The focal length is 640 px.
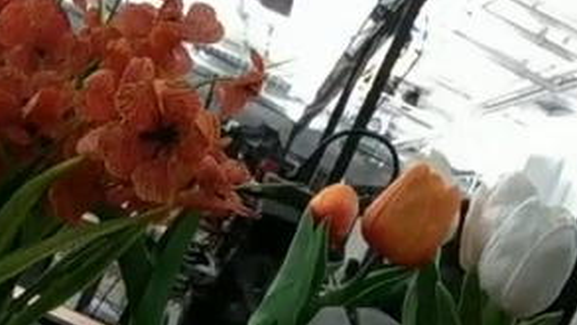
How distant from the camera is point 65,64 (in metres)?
0.261

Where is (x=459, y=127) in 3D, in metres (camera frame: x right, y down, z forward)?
(1.414, -0.283, 5.314)

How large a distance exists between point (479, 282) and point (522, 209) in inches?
1.33

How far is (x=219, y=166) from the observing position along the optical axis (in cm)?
22.3

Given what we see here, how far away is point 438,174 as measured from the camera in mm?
284

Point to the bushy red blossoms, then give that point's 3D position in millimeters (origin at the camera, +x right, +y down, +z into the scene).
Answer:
(58, 48), at (-91, -45, 260)

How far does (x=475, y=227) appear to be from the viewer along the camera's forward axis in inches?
10.59

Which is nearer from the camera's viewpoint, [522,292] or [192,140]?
[192,140]

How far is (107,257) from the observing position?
0.246 meters

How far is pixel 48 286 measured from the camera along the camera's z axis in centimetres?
25.6

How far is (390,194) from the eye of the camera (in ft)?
0.936

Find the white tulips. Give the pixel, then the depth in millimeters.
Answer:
(526, 245), 240 millimeters

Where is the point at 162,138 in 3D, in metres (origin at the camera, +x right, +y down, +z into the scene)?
(-0.040, -0.007, 0.205)

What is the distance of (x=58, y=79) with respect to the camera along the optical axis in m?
0.248

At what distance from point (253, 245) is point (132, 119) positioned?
0.432 meters

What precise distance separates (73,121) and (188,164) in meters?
0.055

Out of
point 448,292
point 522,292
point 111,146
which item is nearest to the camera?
point 111,146

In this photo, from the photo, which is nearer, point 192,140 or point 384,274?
point 192,140
